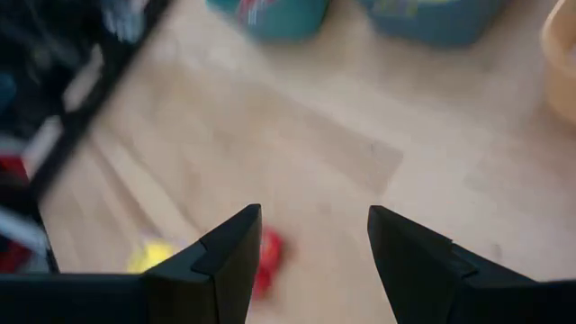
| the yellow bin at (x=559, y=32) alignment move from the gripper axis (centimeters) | 14.8 to the right / 6.9 up |
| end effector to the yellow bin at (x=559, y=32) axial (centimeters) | 9.2 |
